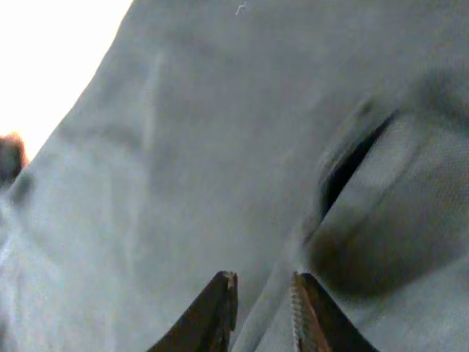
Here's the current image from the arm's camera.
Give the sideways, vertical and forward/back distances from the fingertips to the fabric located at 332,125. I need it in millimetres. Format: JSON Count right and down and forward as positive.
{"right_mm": 25, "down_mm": -31, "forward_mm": 49}
